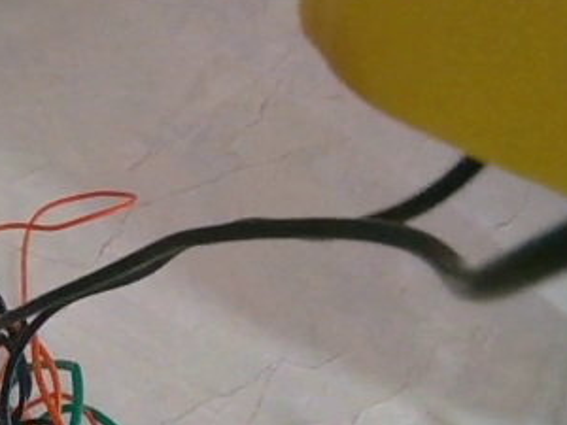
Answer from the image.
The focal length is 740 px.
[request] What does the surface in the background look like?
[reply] It is a pale, greyish surface with thin crack-like lines running across it.
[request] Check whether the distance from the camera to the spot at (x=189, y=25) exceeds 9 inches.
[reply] Yep.
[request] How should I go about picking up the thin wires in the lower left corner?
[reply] Gently, easing the tangle apart without yanking.
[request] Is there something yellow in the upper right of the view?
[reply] Yes, a smooth, curved yellow shape.
